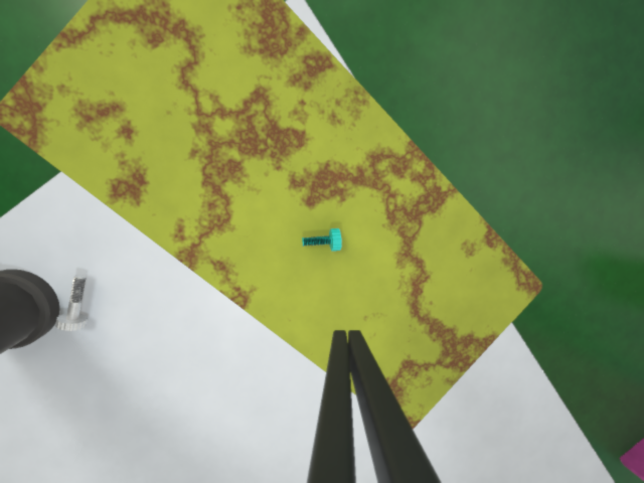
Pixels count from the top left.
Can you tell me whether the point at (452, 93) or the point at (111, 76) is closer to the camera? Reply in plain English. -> The point at (111, 76) is in front.
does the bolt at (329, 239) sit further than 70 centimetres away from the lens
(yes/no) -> no
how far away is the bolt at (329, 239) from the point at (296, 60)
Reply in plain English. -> 21.7 centimetres
